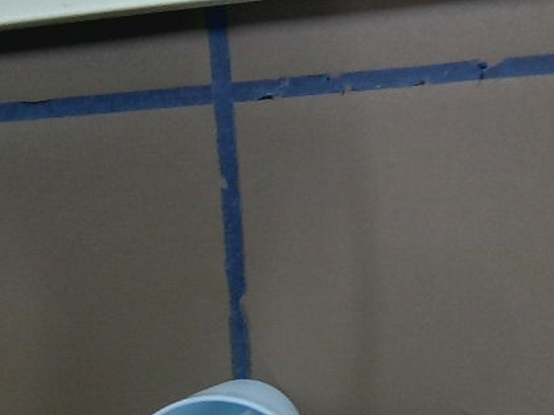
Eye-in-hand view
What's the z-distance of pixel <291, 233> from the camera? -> 29.8 centimetres
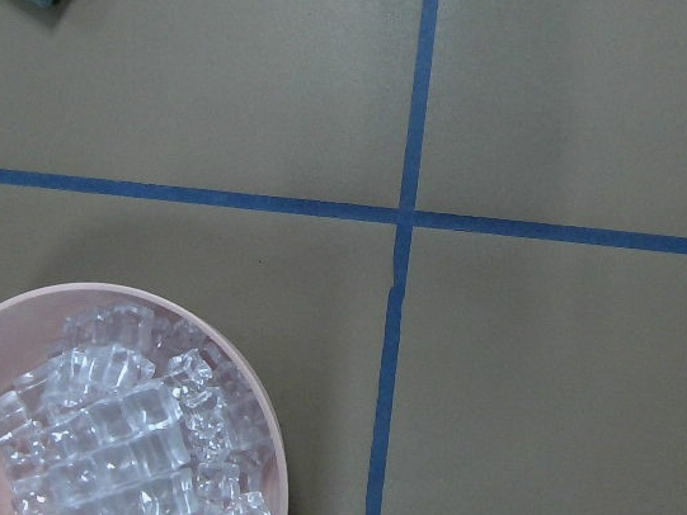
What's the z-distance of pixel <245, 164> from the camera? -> 38.1 centimetres
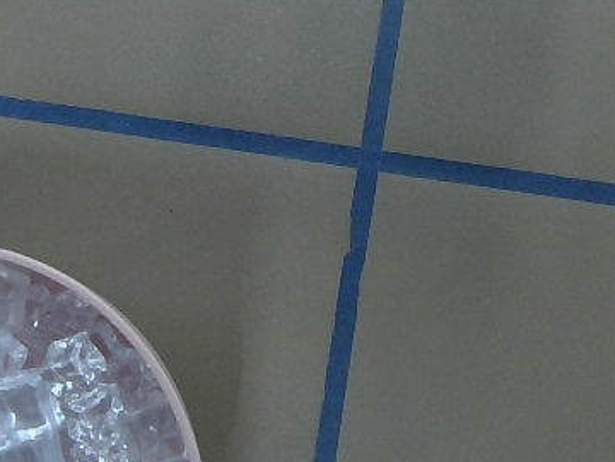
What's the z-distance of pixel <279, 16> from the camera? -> 37.3 centimetres
